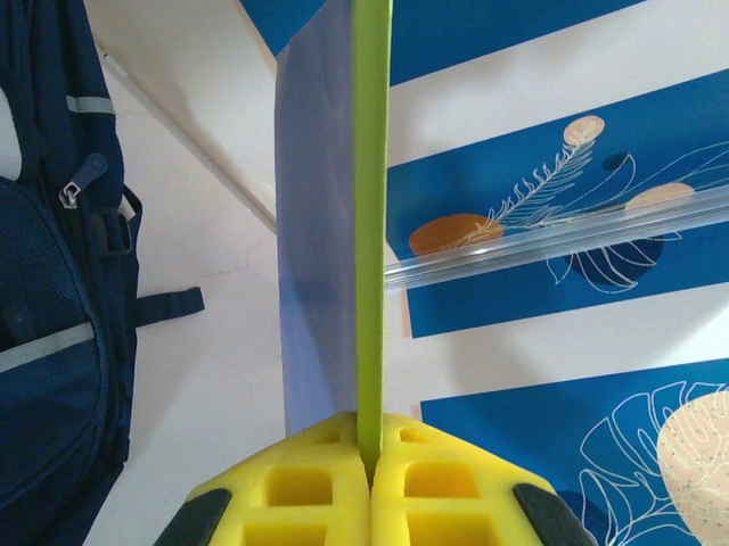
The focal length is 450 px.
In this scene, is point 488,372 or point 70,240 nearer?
point 70,240

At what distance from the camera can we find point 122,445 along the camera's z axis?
271 millimetres

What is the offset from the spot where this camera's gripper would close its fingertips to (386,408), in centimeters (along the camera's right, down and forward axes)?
(3.4, 20.2, 66.9)

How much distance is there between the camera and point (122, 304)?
302 millimetres

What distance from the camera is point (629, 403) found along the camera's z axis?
64.7cm

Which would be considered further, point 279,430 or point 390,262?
point 390,262

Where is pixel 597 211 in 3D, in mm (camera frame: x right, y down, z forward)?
(381, -98, 731)

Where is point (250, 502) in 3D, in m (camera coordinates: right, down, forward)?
(-0.016, 0.032, 0.060)

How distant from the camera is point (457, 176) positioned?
633mm

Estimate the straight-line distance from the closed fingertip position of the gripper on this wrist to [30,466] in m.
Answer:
0.20

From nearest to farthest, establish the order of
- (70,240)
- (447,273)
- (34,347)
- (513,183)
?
1. (34,347)
2. (70,240)
3. (513,183)
4. (447,273)

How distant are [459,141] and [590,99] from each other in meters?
0.16

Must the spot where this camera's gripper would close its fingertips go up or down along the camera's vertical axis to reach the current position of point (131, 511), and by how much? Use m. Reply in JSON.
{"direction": "down", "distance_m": 0.142}

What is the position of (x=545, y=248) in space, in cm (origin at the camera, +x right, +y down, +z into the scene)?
(30.9, -3.8, 77.0)

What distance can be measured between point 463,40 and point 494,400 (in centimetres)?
52.4

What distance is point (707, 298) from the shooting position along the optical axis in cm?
66.6

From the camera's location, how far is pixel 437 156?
0.59m

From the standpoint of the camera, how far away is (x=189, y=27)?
0.42m

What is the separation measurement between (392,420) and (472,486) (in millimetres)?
22

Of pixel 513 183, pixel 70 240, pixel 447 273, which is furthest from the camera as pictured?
pixel 447 273

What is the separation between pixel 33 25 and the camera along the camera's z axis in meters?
0.27

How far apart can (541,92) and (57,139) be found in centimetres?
47.6

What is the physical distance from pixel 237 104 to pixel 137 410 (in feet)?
1.09

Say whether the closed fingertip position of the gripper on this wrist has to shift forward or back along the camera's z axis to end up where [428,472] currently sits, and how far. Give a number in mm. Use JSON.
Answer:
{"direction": "back", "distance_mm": 22}

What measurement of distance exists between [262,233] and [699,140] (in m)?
0.61

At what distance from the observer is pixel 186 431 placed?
1.296 ft

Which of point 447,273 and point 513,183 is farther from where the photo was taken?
point 447,273
